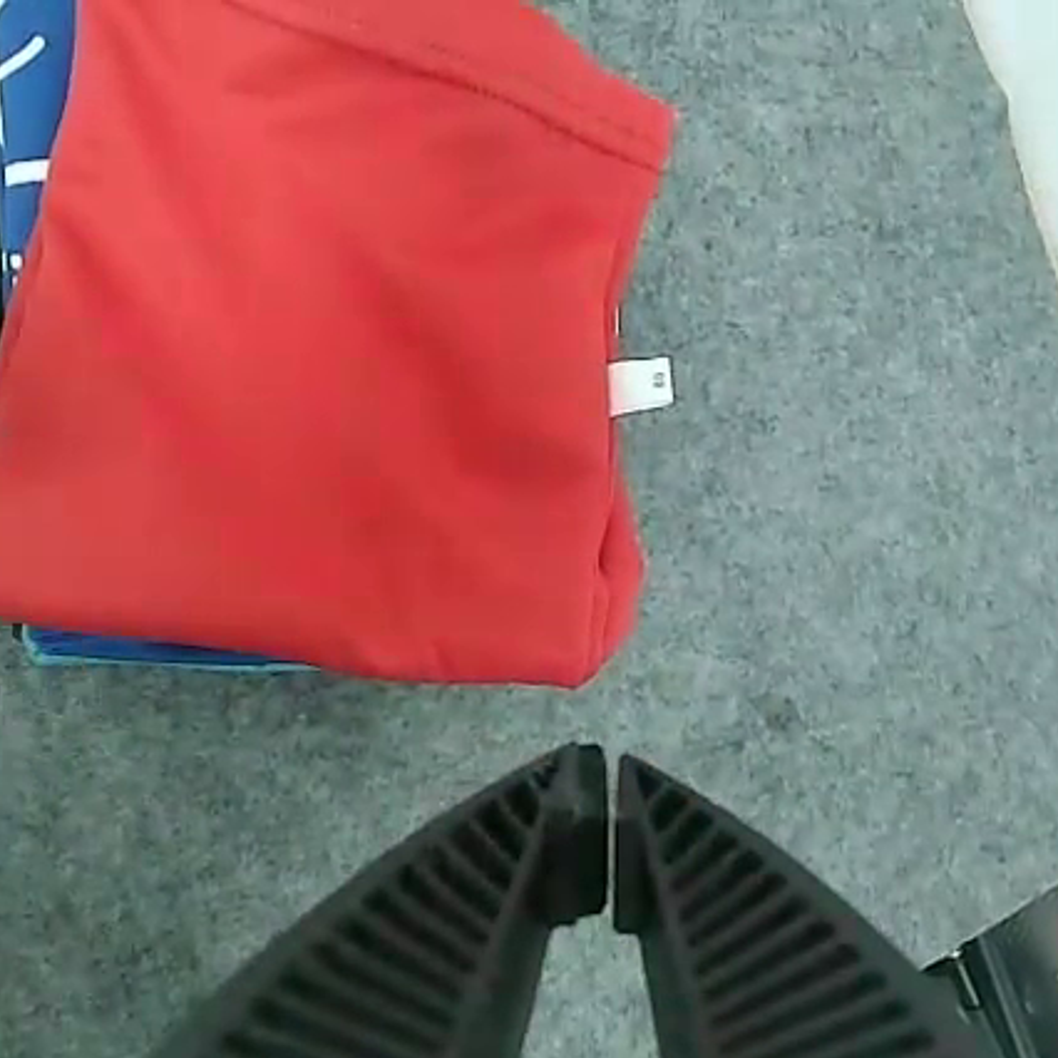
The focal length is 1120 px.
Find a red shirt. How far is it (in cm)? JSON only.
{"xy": [309, 326], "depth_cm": 26.0}
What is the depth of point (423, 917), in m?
0.100
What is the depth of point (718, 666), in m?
0.376
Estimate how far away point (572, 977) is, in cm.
33.7
